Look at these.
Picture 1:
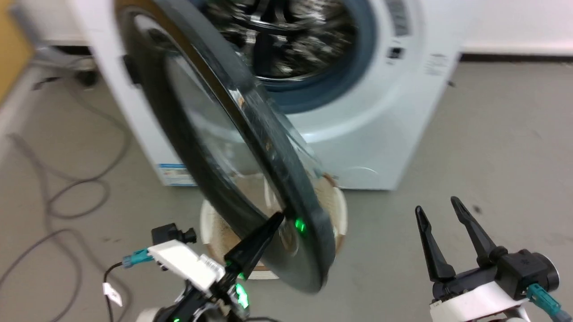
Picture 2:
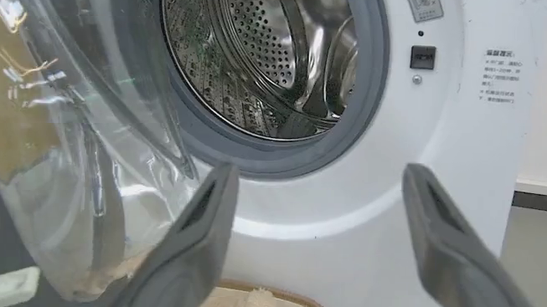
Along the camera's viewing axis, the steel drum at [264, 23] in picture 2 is 0.83m out.
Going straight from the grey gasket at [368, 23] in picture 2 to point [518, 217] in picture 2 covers 0.71m.
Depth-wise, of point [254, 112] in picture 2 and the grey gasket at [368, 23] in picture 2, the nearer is the grey gasket at [368, 23] in picture 2.
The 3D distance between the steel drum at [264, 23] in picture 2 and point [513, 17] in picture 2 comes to 0.58m.
